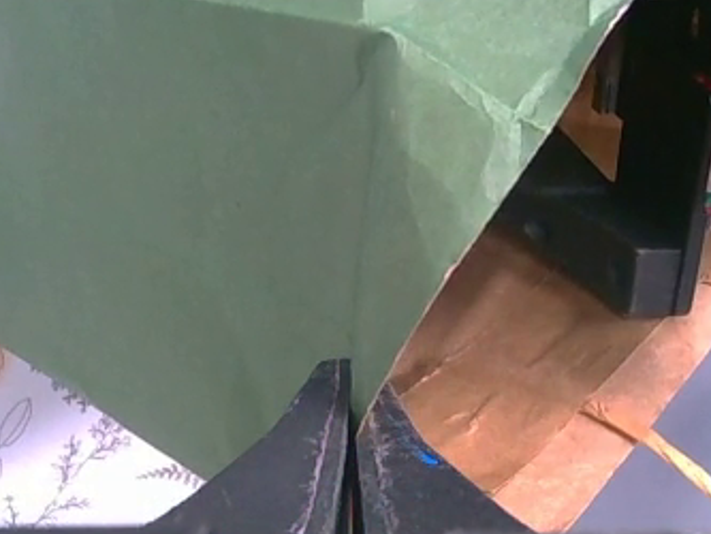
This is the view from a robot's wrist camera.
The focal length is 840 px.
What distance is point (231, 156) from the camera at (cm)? around 13.2 centimeters
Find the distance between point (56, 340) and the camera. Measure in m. around 0.187 meters
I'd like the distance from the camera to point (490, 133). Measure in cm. around 10.7 centimeters
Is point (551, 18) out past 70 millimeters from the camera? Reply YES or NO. YES
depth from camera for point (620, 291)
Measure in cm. around 21.8 centimeters
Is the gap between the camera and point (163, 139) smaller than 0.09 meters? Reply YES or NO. NO
